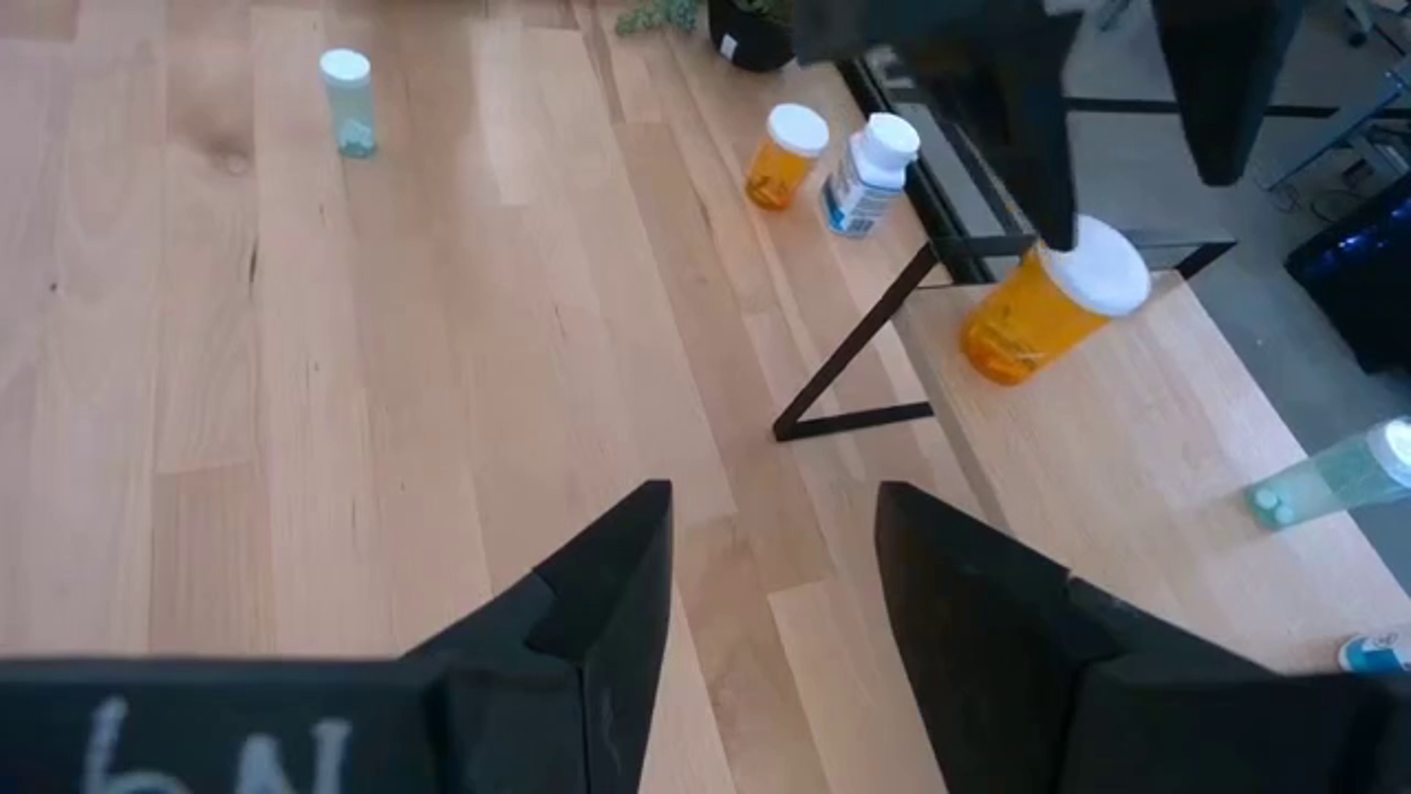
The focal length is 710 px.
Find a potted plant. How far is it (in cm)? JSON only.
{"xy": [752, 40], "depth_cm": 59.4}
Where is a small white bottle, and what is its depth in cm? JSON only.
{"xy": [865, 184], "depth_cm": 51.4}
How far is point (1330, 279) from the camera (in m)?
2.36
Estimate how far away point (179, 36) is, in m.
0.47
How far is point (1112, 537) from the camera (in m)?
0.29
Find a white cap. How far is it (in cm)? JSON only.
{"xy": [796, 124], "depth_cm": 50.3}
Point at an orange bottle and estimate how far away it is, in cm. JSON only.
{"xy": [1074, 287], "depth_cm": 26.7}
